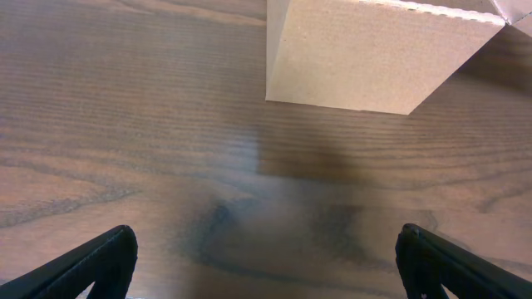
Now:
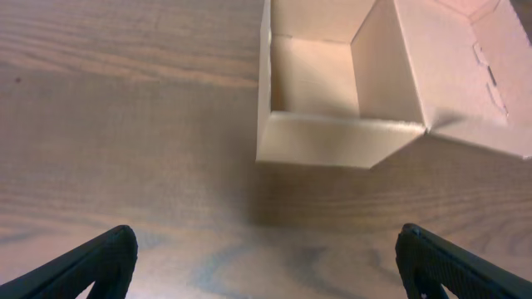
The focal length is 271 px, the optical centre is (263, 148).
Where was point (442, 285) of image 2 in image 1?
on the gripper
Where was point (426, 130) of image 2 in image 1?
[507, 24]
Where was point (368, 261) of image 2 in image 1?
[422, 224]
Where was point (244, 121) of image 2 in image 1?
[250, 58]
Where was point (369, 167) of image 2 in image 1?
[407, 113]
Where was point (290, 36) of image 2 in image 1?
out of view
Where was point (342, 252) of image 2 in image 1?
[385, 213]
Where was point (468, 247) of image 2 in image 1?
out of view
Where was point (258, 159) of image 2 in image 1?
[268, 98]
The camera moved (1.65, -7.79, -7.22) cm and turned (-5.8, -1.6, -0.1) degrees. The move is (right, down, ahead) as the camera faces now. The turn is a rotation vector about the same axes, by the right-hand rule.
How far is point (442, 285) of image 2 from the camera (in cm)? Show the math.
Match in image 1: it moves with the camera, so can't triangulate
Estimated depth ≈ 7.0 cm
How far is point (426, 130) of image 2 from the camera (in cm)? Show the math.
Match in image 1: (507, 24)
Lens distortion: small
Corrected for the turn = (507, 24) rotated by (5.8, 1.6, 0.1) degrees = (535, -14)
Shift in y = -14 − 130 = -144 px
Pixels from centre = -14 − 148 = -162 px
Depth = (focal length × move down − pixels from centre × move ahead) ÷ shift = (271 × (-7.79) − (-162) × (-7.22)) ÷ (-144) = (-2111.09 − 1169.64) ÷ (-144) = -3280.73 ÷ (-144) = 22.8 cm
